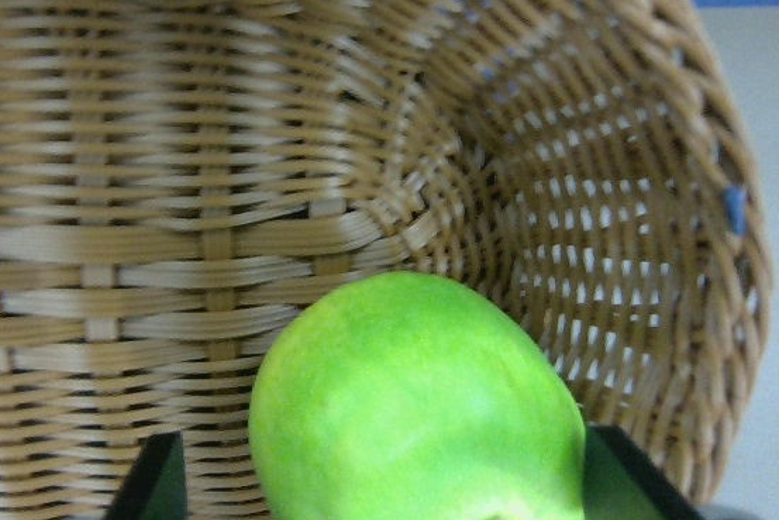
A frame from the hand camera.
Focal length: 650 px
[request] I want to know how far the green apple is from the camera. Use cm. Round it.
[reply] 14 cm
